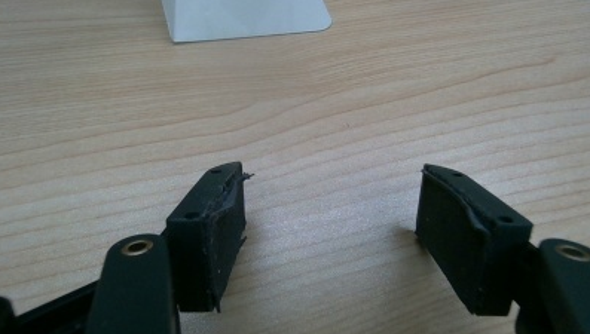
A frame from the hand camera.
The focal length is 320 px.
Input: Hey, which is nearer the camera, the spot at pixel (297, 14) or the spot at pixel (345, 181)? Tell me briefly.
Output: the spot at pixel (345, 181)
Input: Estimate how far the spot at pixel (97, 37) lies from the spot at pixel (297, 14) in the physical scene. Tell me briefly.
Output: Close to 10.5 centimetres.
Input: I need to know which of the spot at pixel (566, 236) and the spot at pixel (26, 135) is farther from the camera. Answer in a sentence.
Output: The spot at pixel (26, 135) is the more distant one.
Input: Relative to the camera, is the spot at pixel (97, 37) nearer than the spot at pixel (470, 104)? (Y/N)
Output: N
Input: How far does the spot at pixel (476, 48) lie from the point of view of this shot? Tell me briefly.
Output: About 16.8 centimetres from the camera.
